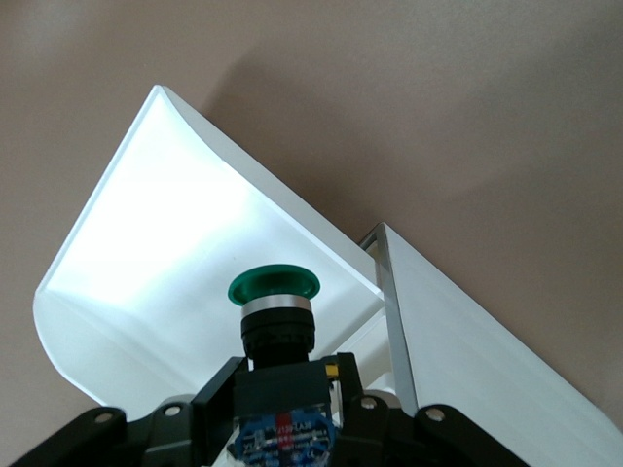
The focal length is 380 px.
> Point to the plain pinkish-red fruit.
I can't spot any plain pinkish-red fruit.
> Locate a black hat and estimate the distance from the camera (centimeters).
The camera can't see the black hat from here.
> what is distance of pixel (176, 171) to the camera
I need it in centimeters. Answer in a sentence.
In camera coordinates, pixel (176, 171) has a depth of 33 centimetres.
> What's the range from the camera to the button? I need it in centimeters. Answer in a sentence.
The button appears at a camera distance of 16 centimetres.
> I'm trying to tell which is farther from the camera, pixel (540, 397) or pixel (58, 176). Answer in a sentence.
Between pixel (540, 397) and pixel (58, 176), the more distant from the lens is pixel (58, 176).
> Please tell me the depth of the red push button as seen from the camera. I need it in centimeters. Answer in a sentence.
I can't tell, because I don't see any red push button.
